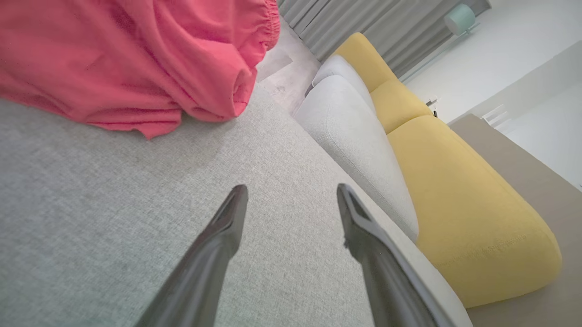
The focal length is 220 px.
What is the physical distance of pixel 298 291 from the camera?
0.599 ft

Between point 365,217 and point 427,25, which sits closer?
point 365,217

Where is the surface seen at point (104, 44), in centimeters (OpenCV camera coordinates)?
(-10.7, -7.4, 12.2)

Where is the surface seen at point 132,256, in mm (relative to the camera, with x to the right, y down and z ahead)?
(-87, 46, 119)

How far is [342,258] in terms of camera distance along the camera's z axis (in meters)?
0.25

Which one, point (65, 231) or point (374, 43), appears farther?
point (374, 43)

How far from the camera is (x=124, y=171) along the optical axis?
0.14 metres

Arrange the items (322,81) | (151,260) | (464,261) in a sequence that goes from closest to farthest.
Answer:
(151,260)
(464,261)
(322,81)

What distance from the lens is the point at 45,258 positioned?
9.6 cm

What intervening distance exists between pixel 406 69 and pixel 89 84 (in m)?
3.87

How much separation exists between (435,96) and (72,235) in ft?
8.65

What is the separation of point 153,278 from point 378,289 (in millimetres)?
119

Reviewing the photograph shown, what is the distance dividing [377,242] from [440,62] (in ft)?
10.99

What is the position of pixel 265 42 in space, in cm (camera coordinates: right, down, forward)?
(-2.3, -11.5, 19.2)

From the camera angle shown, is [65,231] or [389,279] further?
[65,231]

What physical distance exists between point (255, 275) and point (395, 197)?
681 mm

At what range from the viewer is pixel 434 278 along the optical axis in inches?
19.02

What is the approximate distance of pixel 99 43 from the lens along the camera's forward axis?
12.2 centimetres

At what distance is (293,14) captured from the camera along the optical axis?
3.06 metres

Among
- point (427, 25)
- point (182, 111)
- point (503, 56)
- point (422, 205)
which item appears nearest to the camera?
point (182, 111)

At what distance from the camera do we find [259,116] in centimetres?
29.6

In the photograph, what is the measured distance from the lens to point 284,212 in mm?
221

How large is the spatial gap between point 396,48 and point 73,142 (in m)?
3.80
